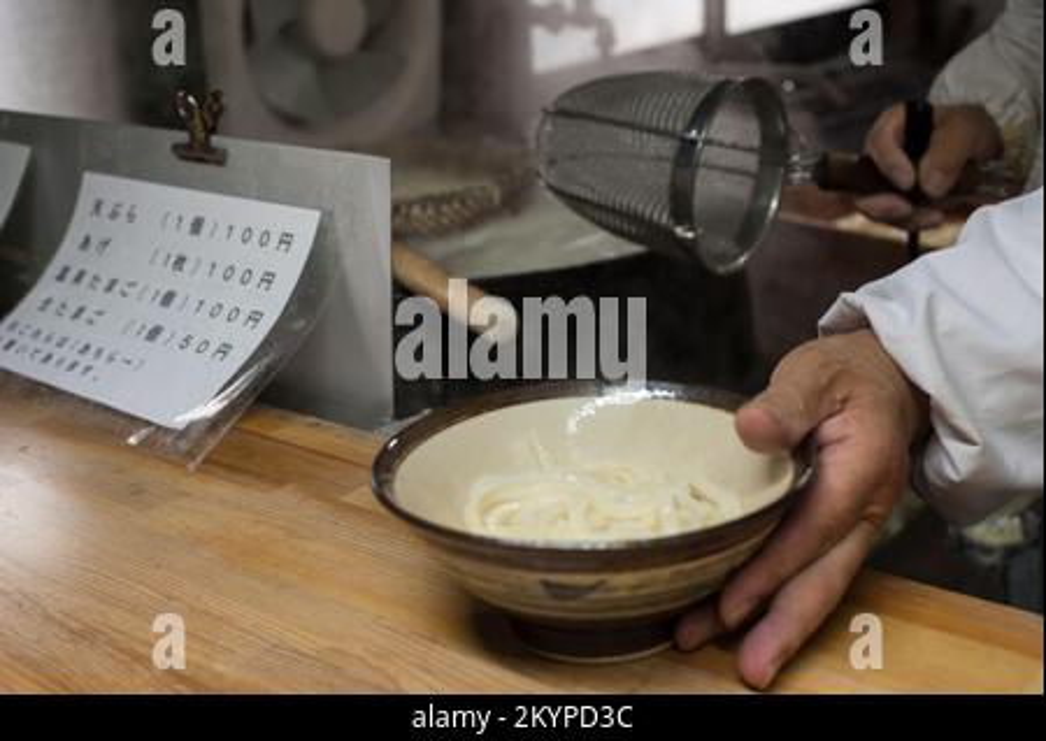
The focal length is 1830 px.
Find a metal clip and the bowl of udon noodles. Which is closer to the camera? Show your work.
Metal clip: pixel (201, 128), depth ≈ 98.4 cm
Bowl of udon noodles: pixel (586, 505), depth ≈ 74.6 cm
Compare the depths: 74.6 < 98.4
Answer: bowl of udon noodles
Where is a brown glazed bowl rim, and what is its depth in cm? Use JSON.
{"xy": [545, 396], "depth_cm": 79.4}
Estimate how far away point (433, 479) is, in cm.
75.0
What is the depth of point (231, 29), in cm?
117.7
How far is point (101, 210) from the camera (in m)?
1.053
